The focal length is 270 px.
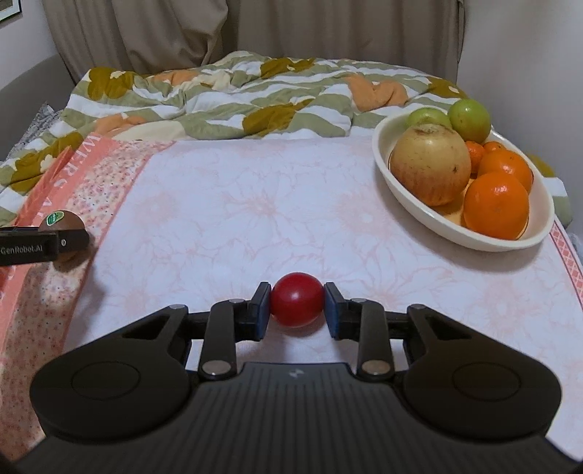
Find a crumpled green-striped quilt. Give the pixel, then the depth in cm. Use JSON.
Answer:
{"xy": [218, 98], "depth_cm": 76.2}

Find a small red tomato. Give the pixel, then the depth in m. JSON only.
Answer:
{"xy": [296, 303], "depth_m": 0.129}

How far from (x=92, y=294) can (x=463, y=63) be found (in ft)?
4.852

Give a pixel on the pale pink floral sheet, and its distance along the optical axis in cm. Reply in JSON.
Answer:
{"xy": [254, 218], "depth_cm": 22.4}

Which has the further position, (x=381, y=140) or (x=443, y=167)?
(x=381, y=140)

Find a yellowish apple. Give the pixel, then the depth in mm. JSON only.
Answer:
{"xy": [430, 168], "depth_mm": 182}

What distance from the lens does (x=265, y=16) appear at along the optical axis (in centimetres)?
101.8

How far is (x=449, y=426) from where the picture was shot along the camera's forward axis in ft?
0.111

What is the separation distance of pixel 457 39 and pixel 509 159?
48.10 inches

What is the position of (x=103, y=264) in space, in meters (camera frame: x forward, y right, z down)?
(0.199, -0.172, 0.037)

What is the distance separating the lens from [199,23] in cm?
91.8

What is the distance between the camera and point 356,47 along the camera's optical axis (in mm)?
1125

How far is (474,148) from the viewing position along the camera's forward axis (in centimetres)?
22.7

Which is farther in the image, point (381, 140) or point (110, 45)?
point (110, 45)

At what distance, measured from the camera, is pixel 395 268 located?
18.7cm

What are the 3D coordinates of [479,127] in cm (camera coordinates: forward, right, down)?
(22.9, 19.7, -10.4)

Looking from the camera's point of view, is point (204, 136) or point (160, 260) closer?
point (160, 260)

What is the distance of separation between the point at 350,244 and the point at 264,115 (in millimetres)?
573

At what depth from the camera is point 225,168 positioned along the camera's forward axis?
0.271 metres

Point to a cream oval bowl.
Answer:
(386, 145)

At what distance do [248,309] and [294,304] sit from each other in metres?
0.031

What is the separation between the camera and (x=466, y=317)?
0.156 m
